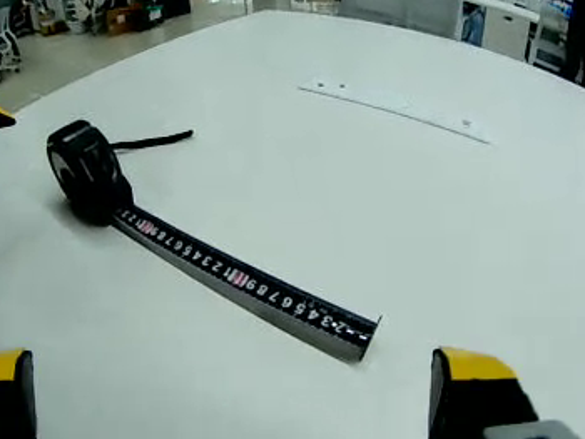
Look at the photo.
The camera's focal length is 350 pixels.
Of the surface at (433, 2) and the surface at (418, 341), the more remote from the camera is the surface at (433, 2).
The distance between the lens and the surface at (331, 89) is 20.5 inches.
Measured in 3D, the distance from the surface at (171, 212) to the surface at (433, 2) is 46.3 inches.
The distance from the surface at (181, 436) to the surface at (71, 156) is 9.3 inches.
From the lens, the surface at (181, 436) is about 6.8 inches away.
